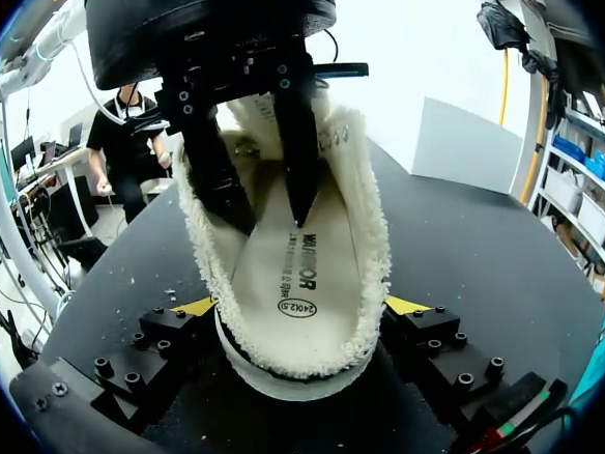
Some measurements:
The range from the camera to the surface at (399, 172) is 13.6 in.
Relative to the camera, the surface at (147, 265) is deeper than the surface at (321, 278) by 1.1 in.
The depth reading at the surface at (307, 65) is 3.4 in.
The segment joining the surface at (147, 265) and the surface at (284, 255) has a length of 4.4 in.
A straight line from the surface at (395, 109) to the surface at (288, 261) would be 17.1 in long.
